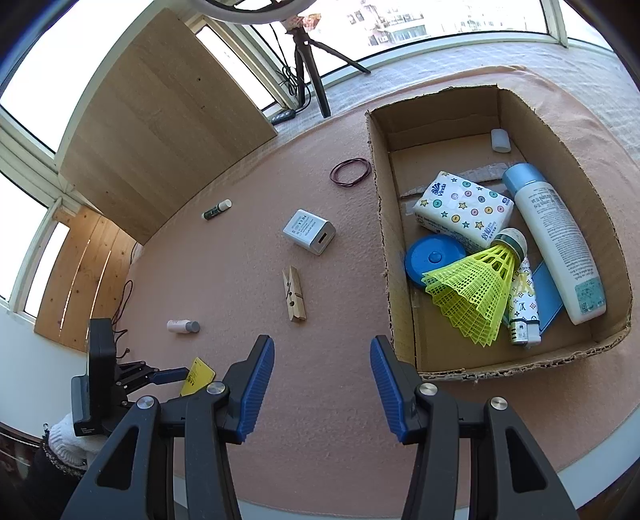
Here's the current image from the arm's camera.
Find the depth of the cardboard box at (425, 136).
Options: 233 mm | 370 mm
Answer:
233 mm
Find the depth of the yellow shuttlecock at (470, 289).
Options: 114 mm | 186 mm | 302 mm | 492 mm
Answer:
114 mm
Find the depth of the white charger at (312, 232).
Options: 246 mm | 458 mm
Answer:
246 mm
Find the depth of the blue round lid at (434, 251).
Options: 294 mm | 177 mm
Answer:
177 mm
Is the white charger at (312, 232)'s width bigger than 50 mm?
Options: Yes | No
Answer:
No
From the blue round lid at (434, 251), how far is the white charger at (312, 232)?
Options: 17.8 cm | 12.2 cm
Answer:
12.2 cm
